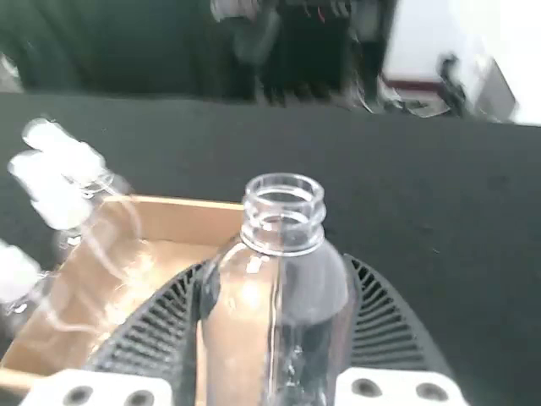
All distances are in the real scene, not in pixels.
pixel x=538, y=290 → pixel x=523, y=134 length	0.176m
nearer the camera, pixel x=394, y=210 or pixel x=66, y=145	Pixel x=66, y=145
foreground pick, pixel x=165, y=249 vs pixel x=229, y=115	Pixel x=165, y=249
